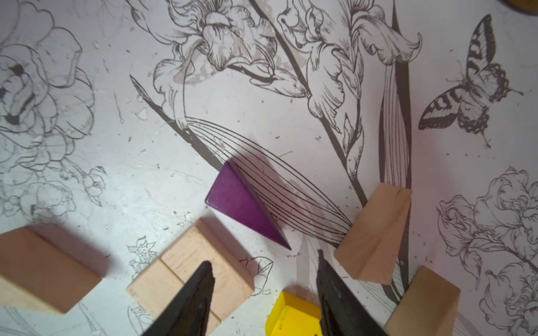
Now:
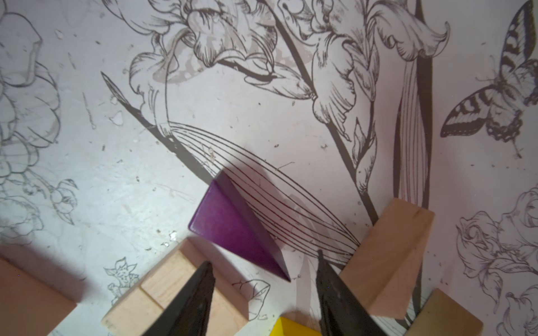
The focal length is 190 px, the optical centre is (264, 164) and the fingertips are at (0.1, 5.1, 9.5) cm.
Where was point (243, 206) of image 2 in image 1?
[250, 188]
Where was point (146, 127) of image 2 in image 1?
[166, 121]
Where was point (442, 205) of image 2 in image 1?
[423, 189]
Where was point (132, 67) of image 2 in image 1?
[155, 71]
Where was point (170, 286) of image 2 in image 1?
[187, 258]
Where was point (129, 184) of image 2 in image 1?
[150, 170]
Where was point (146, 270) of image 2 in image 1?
[163, 248]
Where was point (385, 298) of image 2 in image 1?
[372, 266]
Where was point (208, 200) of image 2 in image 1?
[221, 178]
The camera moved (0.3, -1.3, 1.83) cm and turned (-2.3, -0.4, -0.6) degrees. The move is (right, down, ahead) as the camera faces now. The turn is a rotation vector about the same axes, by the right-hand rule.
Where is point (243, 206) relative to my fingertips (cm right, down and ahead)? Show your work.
Match in image 1: (250, 188)
Lens distortion: small
Corrected for the turn = (250, 188) rotated by (2.3, 0.4, 0.6) degrees = (251, 180)
Parallax in y = 180 - 206 = -26 px
Pixels from centre = 180 - 164 = 16 px
Depth = (focal length * move down - pixels from centre * move ahead) / parallax = (190 * (-1.3) - 16 * 1.83) / (-26) = (-247 - 29.28) / (-26) = -276.28 / (-26) = 10.6 cm
Right of the camera = (x - centre x) * depth / focal length = (243 - 264) * 10.6 / 190 = -1.2 cm
Down from the camera = (y - centre y) * depth / focal length = (206 - 164) * 10.6 / 190 = 2.3 cm
Offset = (right, down, depth) - fingertips = (-1.2, 2.3, 10.6) - (0.1, 5.1, 9.5) = (-1.3, -2.8, 1.1) cm
Would closing now pinch that exact spot? no
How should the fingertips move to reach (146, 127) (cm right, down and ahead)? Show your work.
Match in image 1: (166, 121)
Lens distortion: small
Corrected for the turn = (166, 121) rotated by (2.3, 0.4, 0.6) degrees = (167, 112)
Parallax in x = 167 - 146 = 21 px
Pixels from centre = 167 - 264 = -97 px
Depth = (focal length * move right - pixels from centre * move ahead) / parallax = (190 * 0.3 - (-97) * 1.83) / 21 = (57 - (-177.51)) / 21 = 234.51 / 21 = 11.2 cm
Right of the camera = (x - centre x) * depth / focal length = (146 - 264) * 11.2 / 190 = -7.0 cm
Down from the camera = (y - centre y) * depth / focal length = (127 - 164) * 11.2 / 190 = -2.2 cm
Offset = (right, down, depth) - fingertips = (-7.0, -2.2, 11.2) - (0.1, 5.1, 9.5) = (-7.1, -7.3, 1.7) cm
Would closing now pinch that exact spot? no
